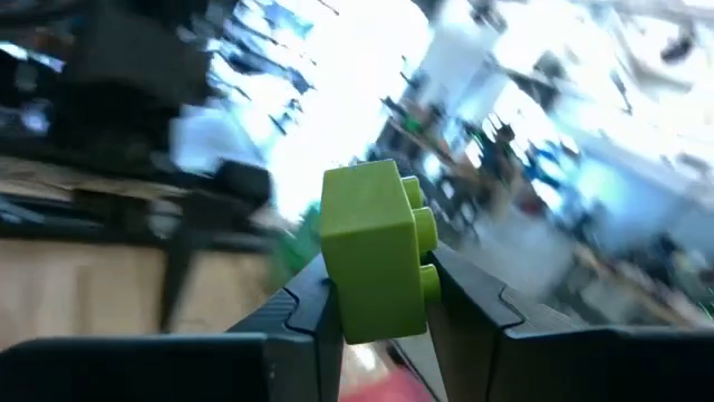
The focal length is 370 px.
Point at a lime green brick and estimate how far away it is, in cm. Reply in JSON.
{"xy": [377, 233], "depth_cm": 8.0}
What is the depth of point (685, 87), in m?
3.178
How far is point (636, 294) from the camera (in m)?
3.222
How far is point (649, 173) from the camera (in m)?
3.288
